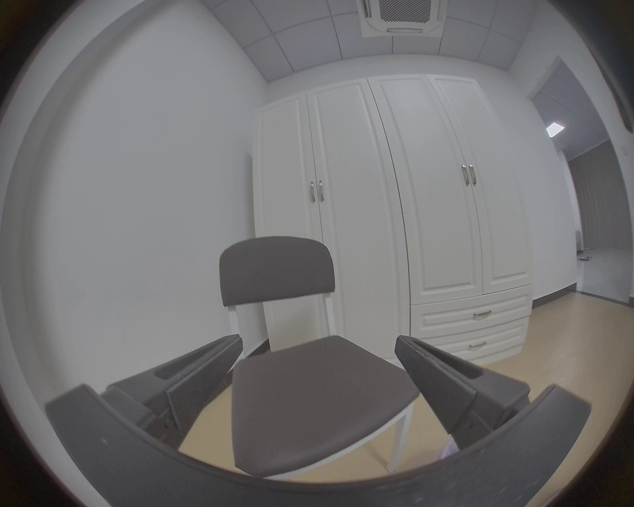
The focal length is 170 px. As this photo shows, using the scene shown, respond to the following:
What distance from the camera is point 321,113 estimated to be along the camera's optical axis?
32.63 inches

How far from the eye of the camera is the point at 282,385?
331 mm

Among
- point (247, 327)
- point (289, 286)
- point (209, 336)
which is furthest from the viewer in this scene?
point (247, 327)

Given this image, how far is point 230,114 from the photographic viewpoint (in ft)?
3.345

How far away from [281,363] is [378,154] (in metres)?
0.965

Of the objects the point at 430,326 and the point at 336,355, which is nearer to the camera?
the point at 336,355

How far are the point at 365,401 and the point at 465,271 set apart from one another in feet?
2.533

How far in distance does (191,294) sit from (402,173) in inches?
47.12

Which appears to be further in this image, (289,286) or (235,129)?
(235,129)

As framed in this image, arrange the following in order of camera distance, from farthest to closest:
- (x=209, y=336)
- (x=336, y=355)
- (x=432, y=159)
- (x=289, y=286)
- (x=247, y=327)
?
(x=247, y=327)
(x=209, y=336)
(x=432, y=159)
(x=289, y=286)
(x=336, y=355)

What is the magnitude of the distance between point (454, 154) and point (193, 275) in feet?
4.812

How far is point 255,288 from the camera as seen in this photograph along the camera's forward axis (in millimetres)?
495

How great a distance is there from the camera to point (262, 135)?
93.6cm

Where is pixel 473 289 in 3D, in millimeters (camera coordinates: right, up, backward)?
(771, -173, -648)

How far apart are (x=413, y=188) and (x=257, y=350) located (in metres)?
1.418

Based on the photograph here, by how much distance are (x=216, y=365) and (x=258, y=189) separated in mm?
1025

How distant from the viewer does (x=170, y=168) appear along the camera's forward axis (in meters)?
0.627

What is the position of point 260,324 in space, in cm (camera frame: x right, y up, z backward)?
(-42.9, -53.2, -122.2)

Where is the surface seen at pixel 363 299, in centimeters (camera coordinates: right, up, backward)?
(23.0, -21.9, -80.6)

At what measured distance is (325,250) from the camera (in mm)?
624

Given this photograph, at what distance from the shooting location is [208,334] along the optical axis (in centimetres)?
77.3

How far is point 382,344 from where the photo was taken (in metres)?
0.783

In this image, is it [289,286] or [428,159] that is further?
[428,159]
